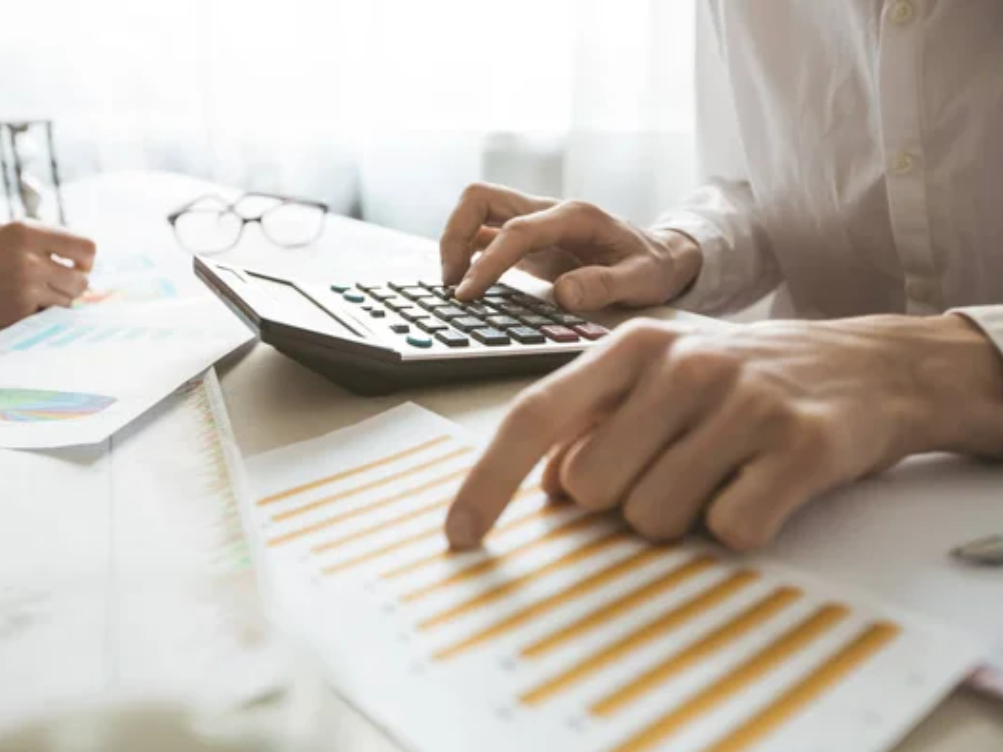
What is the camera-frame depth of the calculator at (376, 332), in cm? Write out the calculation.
Edges: (216, 296), (608, 330)
True size across the view ≈ 21.4 cm
Apparent size = √((608 - 216)² + (330 - 296)²) = 393 px
Focal length ≈ 880 px
Depth = focal length × true size / apparent size = 880 × 21.4 / 393 = 47.9 cm
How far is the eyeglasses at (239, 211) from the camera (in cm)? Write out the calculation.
Edges: (167, 223), (329, 210)
True size across the view ≈ 18.6 cm
Apparent size = √((329 - 167)² + (223 - 210)²) = 163 px
Depth = focal length × true size / apparent size = 880 × 18.6 / 163 = 100.4 cm
